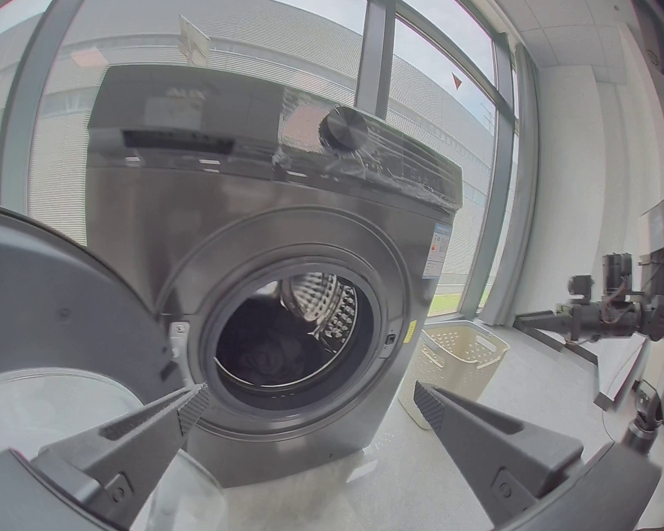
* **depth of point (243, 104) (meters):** 0.191
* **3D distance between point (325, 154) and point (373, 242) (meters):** 0.147
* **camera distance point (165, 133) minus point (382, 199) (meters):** -0.151
